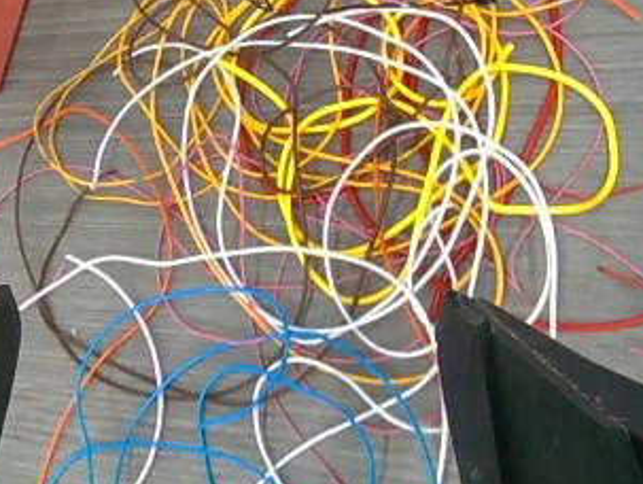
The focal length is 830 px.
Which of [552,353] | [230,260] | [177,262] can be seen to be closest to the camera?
[552,353]

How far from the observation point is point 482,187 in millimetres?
316

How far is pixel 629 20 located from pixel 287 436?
0.703ft

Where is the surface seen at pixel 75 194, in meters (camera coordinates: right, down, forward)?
(-0.119, -0.023, 0.392)

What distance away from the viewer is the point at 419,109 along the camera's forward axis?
33.0cm

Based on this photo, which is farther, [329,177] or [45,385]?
[45,385]

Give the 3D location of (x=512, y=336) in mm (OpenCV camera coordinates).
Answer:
(27, 14, 124)

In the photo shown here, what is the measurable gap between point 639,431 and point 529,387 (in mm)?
26

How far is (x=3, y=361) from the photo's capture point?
0.137 m

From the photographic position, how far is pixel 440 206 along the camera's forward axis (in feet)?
1.026

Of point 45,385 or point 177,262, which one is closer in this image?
point 177,262

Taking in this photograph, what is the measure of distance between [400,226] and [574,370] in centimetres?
22.2

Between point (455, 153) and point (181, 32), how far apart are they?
0.159 meters

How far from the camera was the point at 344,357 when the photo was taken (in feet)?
1.109

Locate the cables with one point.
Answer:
(349, 200)

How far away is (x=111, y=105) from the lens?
0.397m

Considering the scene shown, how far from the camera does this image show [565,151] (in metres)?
0.333

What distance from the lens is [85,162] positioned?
0.394m
